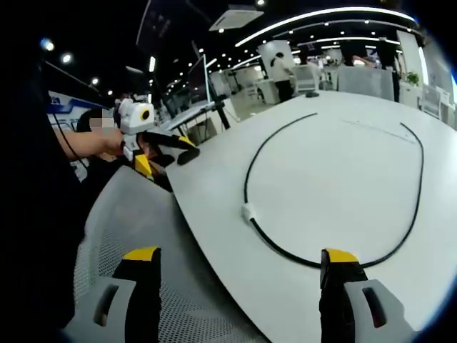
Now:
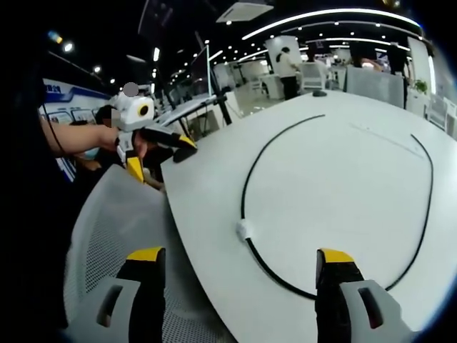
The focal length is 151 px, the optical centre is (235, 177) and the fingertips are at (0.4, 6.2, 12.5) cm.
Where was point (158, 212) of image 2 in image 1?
[167, 209]
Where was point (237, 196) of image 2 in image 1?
[239, 190]
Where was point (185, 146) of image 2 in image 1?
[187, 147]
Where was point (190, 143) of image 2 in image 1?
[191, 145]
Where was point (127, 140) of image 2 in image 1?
[132, 141]
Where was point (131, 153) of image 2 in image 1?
[138, 152]
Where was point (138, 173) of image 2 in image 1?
[147, 169]
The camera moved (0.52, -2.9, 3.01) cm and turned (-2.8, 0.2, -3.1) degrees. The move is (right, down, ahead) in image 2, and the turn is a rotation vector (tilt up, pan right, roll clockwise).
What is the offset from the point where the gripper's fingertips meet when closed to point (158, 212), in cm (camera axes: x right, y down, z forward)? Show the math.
In image 1: (167, 209)
Lens distortion: too large to triangulate
Depth by eye ~ 31.6 cm
Right of the camera ~ -18.0 cm
Down from the camera ~ 8.2 cm
Offset = (right, down, depth) - fingertips = (-18.0, 8.2, 31.6) - (0.4, 6.2, 12.5) = (-18.4, 2.0, 19.1) cm
Would closing now pinch that exact spot? no
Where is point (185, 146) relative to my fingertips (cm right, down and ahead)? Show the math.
In image 1: (187, 147)
Lens distortion: small
With the camera's turn undone = (187, 147) rotated by (2.8, -0.2, 3.1) degrees = (188, 137)
Shift in y = 137 - 146 = -9 px, too small to triangulate
Depth by eye ~ 32.5 cm
Right of the camera ~ -11.4 cm
Down from the camera ~ -7.0 cm
Offset = (right, down, depth) - fingertips = (-11.4, -7.0, 32.5) - (0.4, 6.2, 12.5) = (-11.8, -13.2, 20.0) cm
Would closing now pinch that exact spot? no
